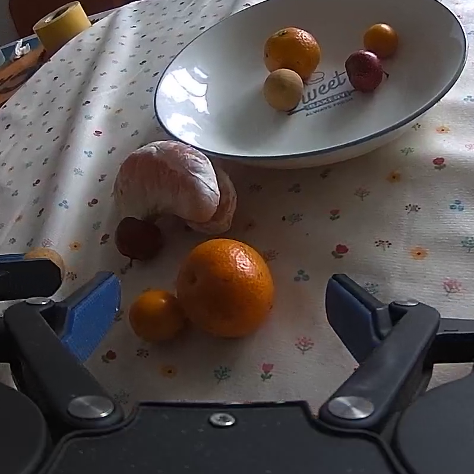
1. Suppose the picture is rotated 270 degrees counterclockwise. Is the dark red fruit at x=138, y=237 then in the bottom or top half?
top
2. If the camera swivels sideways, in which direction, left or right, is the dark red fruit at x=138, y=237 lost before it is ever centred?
right
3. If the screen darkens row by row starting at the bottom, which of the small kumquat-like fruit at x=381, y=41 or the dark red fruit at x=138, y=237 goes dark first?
the dark red fruit
